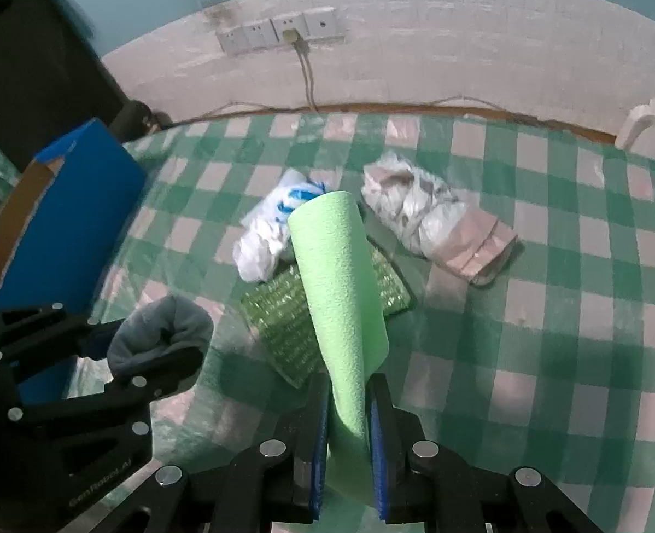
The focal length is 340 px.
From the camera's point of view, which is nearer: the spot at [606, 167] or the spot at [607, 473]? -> spot at [607, 473]
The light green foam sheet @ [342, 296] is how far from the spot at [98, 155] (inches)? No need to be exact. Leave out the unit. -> 14
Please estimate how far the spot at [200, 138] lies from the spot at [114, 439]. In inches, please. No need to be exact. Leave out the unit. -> 13
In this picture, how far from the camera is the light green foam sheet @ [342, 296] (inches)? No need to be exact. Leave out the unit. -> 4
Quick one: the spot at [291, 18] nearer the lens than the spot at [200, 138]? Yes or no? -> no
